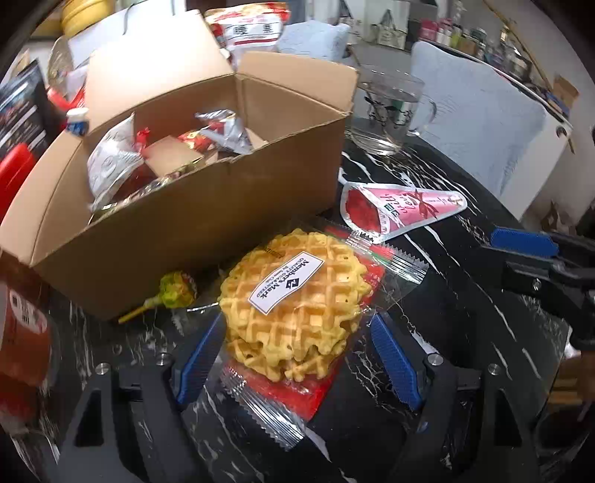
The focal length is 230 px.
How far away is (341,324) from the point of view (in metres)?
0.11

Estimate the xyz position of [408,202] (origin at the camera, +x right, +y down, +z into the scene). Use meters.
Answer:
(0.107, -0.047, 0.196)

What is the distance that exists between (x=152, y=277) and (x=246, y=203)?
0.08m

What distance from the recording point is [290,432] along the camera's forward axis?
10.3cm

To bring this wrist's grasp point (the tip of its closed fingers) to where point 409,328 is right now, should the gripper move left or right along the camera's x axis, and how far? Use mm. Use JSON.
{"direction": "right", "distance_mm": 79}

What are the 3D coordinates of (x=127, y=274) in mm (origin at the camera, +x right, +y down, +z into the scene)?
(-108, 15, 117)

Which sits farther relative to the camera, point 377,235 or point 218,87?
point 218,87

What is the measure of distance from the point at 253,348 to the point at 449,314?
0.473 ft

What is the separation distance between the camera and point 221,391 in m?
0.12

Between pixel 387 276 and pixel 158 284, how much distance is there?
0.17 m

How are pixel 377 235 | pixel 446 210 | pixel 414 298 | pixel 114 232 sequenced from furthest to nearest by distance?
pixel 446 210
pixel 377 235
pixel 414 298
pixel 114 232

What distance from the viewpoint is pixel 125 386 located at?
5.4 cm

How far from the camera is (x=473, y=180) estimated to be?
0.823ft

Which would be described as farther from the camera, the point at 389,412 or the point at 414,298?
the point at 414,298

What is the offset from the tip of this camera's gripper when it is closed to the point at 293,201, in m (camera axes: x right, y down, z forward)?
(-0.002, -0.070, 0.031)

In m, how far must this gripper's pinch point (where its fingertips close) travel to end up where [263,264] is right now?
0.03

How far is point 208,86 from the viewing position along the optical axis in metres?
0.24

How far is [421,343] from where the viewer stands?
13.2 cm

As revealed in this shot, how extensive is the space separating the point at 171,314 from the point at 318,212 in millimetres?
145

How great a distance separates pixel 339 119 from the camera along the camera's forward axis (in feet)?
0.43

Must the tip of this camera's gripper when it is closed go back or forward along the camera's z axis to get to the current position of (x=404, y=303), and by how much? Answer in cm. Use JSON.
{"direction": "forward", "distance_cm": 2.0}

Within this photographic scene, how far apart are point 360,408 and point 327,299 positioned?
0.08 metres

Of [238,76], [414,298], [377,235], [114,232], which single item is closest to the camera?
[114,232]

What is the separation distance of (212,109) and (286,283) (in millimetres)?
295

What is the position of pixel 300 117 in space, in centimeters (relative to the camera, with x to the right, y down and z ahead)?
(0.4, -12.1, 18.2)

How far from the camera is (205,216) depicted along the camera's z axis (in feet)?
0.40

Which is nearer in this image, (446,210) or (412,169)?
(446,210)
